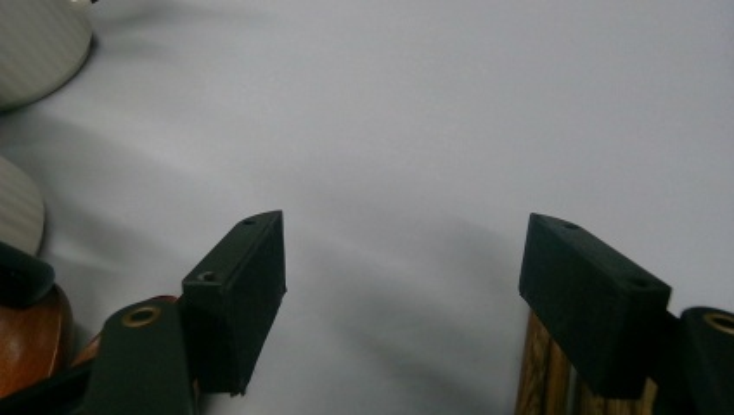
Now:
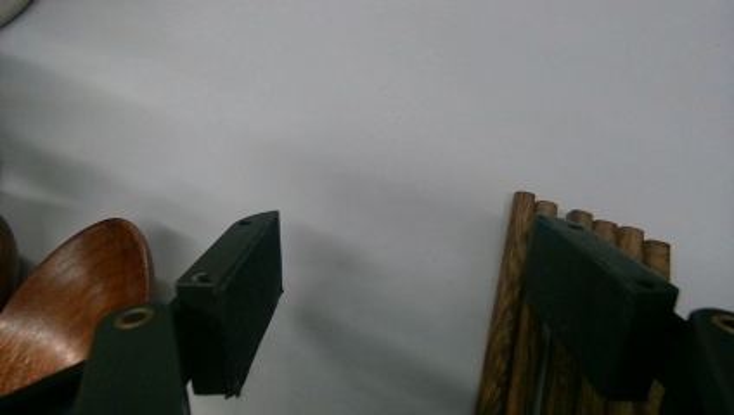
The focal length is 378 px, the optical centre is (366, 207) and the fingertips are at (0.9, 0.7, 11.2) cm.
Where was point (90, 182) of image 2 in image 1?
[136, 247]
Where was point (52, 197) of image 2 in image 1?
[101, 262]
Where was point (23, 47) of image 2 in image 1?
[74, 112]
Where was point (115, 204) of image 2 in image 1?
[159, 271]
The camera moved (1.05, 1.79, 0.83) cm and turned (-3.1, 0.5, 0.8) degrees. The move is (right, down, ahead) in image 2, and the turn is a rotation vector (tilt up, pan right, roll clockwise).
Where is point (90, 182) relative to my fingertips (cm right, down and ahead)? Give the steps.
Same point in image 1: (136, 247)
Lens distortion: small
Without the rotation = (136, 247) rotated by (3.1, -0.5, -0.8) degrees = (133, 230)
Parallax in y = 230 - 182 = 48 px
Pixels from centre = 230 - 207 = 23 px
Depth = (focal length * move down - pixels from centre * move ahead) / parallax = (378 * 1.79 - 23 * 0.83) / 48 = (676.62 - 19.09) / 48 = 657.53 / 48 = 13.7 cm
Right of the camera = (x - centre x) * depth / focal length = (90 - 366) * 13.7 / 378 = -10.0 cm
Down from the camera = (y - centre y) * depth / focal length = (182 - 207) * 13.7 / 378 = -0.9 cm
From the fingertips = (right, down, depth) - fingertips = (-10.0, -0.9, 13.7) - (0.9, 0.7, 11.2) = (-10.9, -1.6, 2.5) cm
Between the fingers? no
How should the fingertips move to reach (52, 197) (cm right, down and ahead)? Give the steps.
Same point in image 1: (101, 262)
Lens distortion: small
Without the rotation = (101, 262) rotated by (3.1, -0.5, -0.8) degrees = (98, 245)
Parallax in y = 245 - 197 = 48 px
Pixels from centre = 245 - 207 = 38 px
Depth = (focal length * move down - pixels from centre * move ahead) / parallax = (378 * 1.79 - 38 * 0.83) / 48 = (676.62 - 31.54) / 48 = 645.08 / 48 = 13.4 cm
Right of the camera ≈ -11.3 cm
Down from the camera ≈ -0.3 cm
From the fingertips = (right, down, depth) - fingertips = (-11.3, -0.3, 13.4) - (0.9, 0.7, 11.2) = (-12.2, -1.0, 2.2) cm
Between the fingers? no
